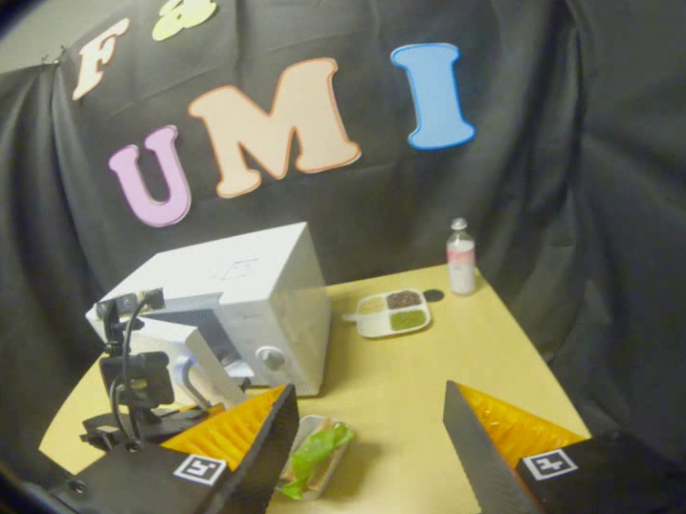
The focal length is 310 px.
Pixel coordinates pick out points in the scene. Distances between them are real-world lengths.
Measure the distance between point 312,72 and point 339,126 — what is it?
0.532 feet

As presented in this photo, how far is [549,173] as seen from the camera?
653 mm

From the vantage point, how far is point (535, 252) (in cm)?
77.5

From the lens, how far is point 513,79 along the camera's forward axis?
0.53 meters

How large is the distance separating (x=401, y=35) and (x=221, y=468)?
0.80 meters

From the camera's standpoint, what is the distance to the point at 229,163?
0.66 m

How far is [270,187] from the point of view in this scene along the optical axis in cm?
69.1

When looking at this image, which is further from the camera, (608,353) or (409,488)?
(608,353)

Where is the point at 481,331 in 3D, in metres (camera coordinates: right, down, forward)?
(0.261, 0.160, 0.525)

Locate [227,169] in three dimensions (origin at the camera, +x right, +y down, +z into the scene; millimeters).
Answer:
(-278, -234, 666)

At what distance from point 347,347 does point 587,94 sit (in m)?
0.92

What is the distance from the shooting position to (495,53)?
51.4 centimetres

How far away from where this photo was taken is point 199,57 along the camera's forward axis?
0.53 meters

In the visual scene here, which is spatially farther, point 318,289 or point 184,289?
point 318,289

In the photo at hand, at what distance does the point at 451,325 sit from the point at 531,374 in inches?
8.14

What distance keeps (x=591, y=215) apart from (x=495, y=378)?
61.1 centimetres

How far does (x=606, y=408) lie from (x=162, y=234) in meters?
1.53

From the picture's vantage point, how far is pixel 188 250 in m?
0.63

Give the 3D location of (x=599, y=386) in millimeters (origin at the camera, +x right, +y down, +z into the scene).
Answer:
(847, 496, 664)

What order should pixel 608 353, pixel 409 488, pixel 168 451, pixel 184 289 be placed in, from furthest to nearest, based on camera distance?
pixel 608 353
pixel 184 289
pixel 409 488
pixel 168 451

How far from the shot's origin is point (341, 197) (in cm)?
70.3

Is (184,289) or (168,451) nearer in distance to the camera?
(168,451)

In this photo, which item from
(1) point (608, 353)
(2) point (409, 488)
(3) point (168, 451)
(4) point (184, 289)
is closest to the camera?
(3) point (168, 451)
